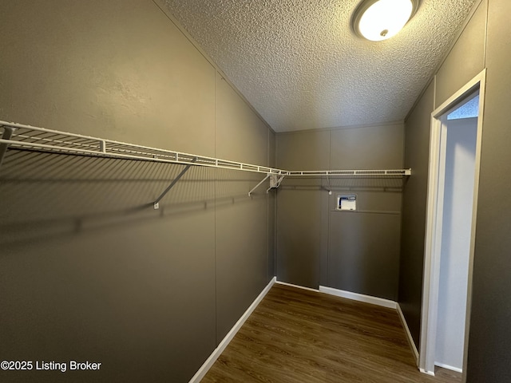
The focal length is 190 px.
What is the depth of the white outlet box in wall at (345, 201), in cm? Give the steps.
Edge pixels: (337, 202), (356, 202)
Actual size ≈ 25.3 cm
Size in the image = 356 - 337 = 19 px
Distance from the camera = focal length × actual size / size in the image = 190 × 25.3 / 19 = 253.0 cm
